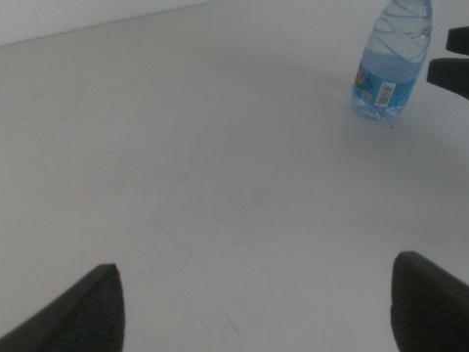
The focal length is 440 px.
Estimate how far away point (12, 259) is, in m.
0.377
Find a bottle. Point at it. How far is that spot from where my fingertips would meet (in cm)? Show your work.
Where the fingertips would meet: at (261, 290), depth ≈ 11.9 cm
Bottle: at (398, 43), depth ≈ 44.6 cm
Ahead = object depth - fingertip depth = 44.6 - 11.9 = 32.7 cm
Right of the fingertips ≈ 14.7 cm
Down from the fingertips ≈ -16.3 cm
Distance = sqrt(ahead^2 + right^2 + down^2) = sqrt(32.7^2 + 14.7^2 + (-16.3)^2) = 39.4 cm
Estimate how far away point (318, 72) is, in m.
0.585
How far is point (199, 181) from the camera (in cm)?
44.7
